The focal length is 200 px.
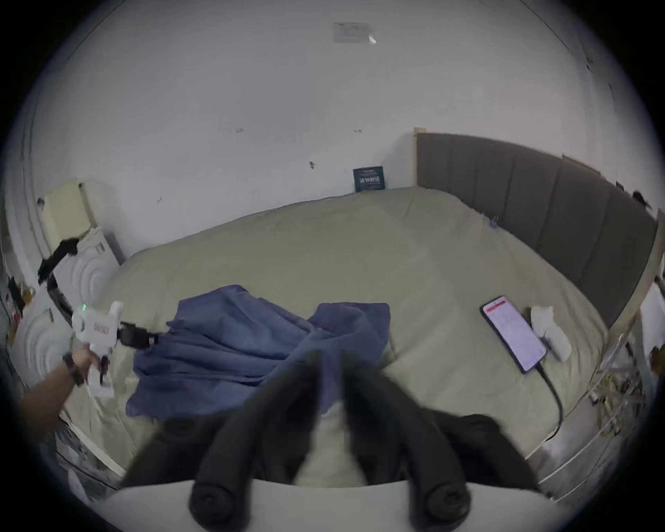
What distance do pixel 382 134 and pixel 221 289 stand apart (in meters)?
1.071

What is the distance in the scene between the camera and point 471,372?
22.6 centimetres

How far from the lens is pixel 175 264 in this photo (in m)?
0.666

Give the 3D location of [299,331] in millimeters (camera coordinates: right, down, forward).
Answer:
(-57, 113, 327)

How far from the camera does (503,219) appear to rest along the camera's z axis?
17.86 inches

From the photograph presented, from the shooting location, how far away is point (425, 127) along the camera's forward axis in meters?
0.891

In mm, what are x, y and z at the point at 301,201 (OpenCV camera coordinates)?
(-177, -369, 1066)

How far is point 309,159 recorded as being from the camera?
0.948 m

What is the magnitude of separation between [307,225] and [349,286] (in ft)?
1.256

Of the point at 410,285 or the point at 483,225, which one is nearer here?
the point at 410,285

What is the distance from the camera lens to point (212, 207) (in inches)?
38.64

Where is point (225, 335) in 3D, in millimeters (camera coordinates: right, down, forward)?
(-214, 139, 342)

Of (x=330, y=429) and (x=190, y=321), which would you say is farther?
(x=190, y=321)

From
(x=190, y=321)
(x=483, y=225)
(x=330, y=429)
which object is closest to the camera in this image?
(x=330, y=429)

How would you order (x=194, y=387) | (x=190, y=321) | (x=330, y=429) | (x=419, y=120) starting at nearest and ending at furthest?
(x=330, y=429), (x=194, y=387), (x=190, y=321), (x=419, y=120)

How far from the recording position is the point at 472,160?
1.739 feet

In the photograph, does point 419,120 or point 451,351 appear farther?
point 419,120

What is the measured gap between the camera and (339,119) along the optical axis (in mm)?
843

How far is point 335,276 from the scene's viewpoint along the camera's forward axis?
0.456 metres

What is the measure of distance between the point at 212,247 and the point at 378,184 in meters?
0.929

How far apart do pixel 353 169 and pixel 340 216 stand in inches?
17.46

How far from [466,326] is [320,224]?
566 millimetres

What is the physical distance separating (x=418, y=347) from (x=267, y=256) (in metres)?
0.481
